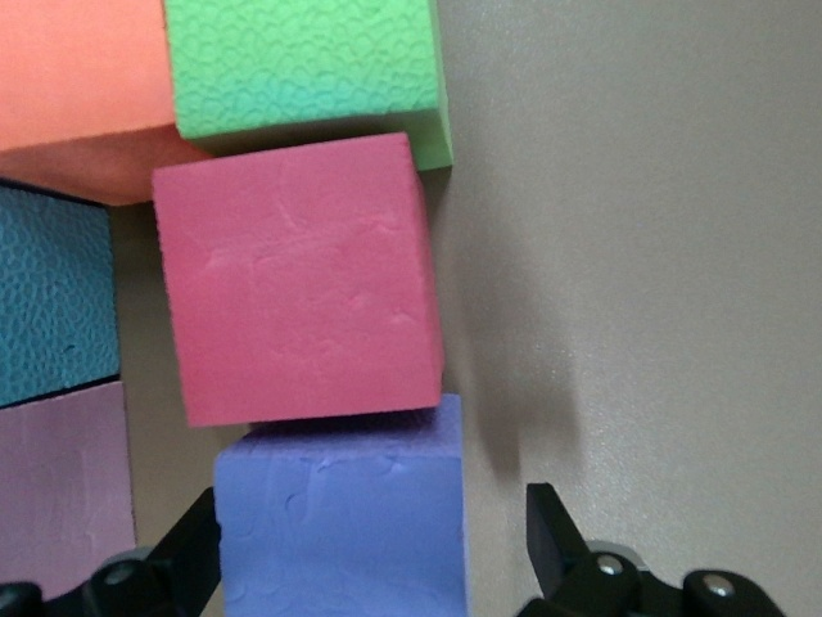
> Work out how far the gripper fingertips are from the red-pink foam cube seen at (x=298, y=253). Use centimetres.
9 centimetres
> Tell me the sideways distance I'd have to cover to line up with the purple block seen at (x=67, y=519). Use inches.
left: 4 inches
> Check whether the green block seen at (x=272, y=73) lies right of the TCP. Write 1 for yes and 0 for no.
0
